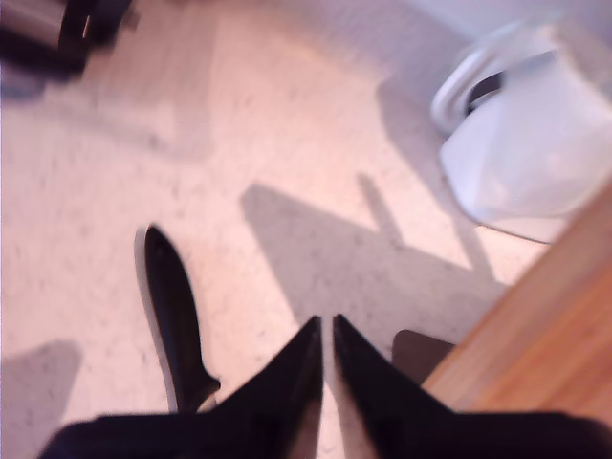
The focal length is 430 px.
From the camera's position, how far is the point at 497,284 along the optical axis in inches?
18.27

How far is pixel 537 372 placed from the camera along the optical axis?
0.221 m

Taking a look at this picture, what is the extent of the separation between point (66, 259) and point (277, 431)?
0.757 feet

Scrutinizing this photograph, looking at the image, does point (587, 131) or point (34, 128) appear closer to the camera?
point (34, 128)

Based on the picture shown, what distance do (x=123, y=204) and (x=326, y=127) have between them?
0.249 meters

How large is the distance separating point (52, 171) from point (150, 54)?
6.63 inches

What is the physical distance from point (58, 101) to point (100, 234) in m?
0.116

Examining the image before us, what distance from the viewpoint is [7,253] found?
0.240 m

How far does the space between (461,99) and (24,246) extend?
19.39 inches

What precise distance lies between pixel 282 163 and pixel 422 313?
0.605 ft

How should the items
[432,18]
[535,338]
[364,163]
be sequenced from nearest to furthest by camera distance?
[535,338] → [364,163] → [432,18]

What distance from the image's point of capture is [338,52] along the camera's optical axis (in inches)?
21.63

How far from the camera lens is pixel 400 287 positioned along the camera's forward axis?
0.384m

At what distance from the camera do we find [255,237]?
33.4 cm

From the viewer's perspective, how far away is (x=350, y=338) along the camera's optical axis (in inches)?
4.46

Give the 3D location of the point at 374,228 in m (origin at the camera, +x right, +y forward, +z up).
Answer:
(0.055, 0.415, 0.010)

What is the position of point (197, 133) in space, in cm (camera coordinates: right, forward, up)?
(-10.1, 36.7, 8.9)

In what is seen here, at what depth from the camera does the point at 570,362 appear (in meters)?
0.221

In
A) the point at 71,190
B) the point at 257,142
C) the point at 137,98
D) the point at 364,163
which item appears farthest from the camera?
the point at 364,163

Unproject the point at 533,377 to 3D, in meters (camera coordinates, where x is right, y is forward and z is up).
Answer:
(0.111, 0.223, -0.072)

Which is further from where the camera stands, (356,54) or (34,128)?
(356,54)

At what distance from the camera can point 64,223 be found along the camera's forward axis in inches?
10.46

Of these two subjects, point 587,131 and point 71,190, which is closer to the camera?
point 71,190
